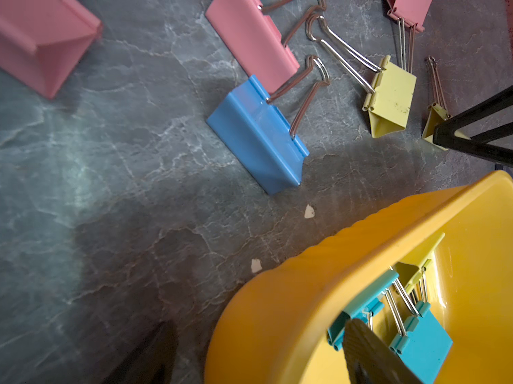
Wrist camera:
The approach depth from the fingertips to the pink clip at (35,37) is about 0.016 metres.
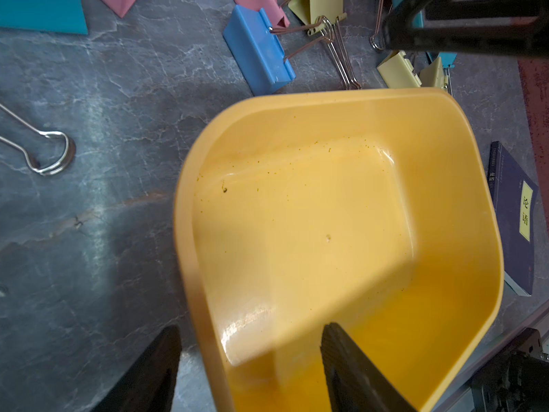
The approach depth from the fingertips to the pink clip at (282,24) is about 0.158 metres.
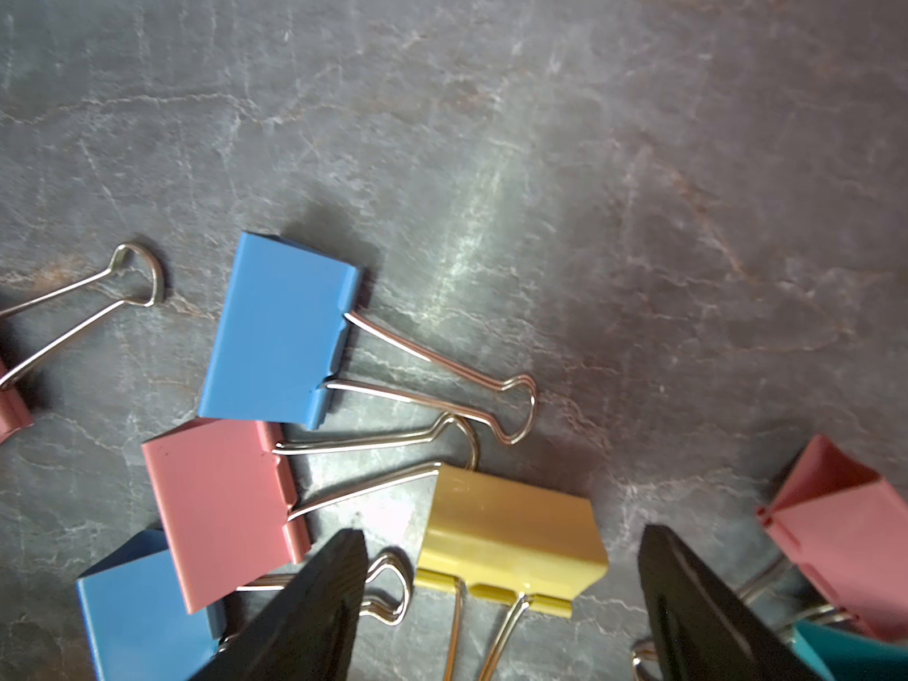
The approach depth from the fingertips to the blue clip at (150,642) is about 0.010 metres.
